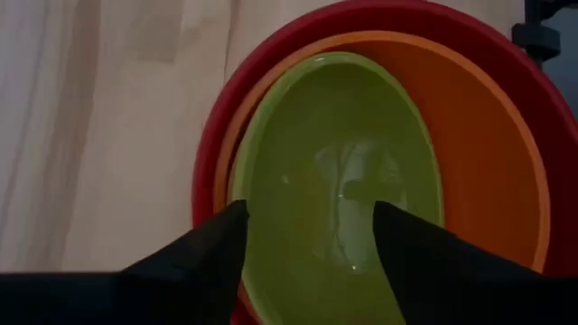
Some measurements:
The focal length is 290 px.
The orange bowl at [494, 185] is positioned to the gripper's right.
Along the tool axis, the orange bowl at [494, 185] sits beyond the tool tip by 10 cm.
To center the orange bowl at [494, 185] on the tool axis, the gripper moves 14 cm right and 3 cm down.
